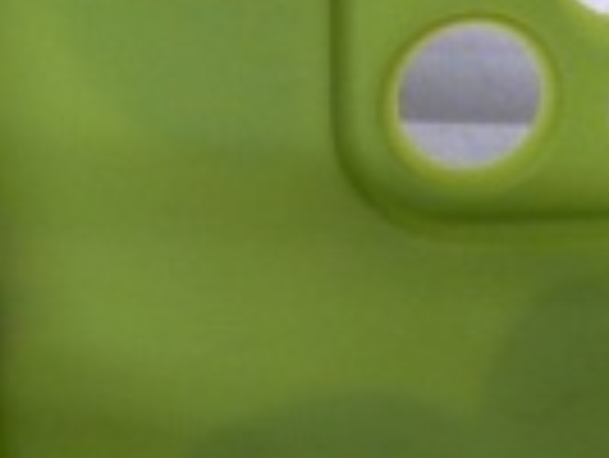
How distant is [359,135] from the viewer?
77 mm

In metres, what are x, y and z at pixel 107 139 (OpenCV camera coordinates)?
(-0.015, -0.007, 0.076)

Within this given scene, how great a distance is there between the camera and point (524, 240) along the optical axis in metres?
0.08

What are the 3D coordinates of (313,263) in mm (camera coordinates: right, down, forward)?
(1, 3, 81)

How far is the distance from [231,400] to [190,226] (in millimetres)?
16

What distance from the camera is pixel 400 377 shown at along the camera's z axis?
0.09m

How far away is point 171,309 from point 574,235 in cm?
3.3

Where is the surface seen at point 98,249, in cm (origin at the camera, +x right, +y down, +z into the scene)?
(-1.7, 0.2, 7.9)

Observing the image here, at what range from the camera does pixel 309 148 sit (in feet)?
0.25

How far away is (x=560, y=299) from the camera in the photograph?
83 mm

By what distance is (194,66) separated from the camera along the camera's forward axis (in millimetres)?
74

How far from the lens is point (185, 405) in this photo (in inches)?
3.35

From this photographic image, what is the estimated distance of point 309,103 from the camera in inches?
2.97

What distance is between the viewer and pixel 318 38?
7.3 centimetres
